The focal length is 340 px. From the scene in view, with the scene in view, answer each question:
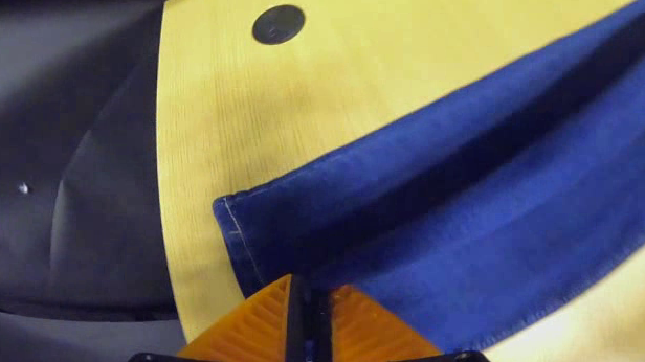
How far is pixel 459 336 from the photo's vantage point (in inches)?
7.50

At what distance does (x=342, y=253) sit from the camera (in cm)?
22.9

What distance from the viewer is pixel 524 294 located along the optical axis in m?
0.189

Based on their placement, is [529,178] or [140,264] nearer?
[529,178]

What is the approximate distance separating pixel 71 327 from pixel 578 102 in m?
0.676

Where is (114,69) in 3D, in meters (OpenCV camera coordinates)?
(-0.292, -0.165, 0.378)

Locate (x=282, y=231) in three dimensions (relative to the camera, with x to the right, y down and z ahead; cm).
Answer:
(-2.9, 4.3, 24.4)

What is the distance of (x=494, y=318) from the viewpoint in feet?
0.620

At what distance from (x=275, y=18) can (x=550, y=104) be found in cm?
29.3

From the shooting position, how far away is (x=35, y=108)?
0.311 metres

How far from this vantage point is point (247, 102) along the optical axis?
298 millimetres

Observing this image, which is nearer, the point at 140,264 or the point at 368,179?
the point at 368,179

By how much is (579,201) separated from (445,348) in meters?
0.149

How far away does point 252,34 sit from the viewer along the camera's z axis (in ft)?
1.058

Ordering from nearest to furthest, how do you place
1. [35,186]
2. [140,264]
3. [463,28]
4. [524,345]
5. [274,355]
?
1. [274,355]
2. [524,345]
3. [463,28]
4. [35,186]
5. [140,264]

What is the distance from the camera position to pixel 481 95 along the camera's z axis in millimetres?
237

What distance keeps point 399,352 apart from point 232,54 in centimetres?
33.4

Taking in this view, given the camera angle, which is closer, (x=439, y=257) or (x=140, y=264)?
(x=439, y=257)

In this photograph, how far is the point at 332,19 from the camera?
0.307m

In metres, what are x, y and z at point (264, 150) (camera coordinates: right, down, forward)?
(-0.049, -0.029, 0.278)

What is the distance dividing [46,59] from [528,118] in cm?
52.1

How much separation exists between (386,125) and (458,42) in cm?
12.3

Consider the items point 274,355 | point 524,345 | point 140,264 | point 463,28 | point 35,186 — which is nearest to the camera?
point 274,355
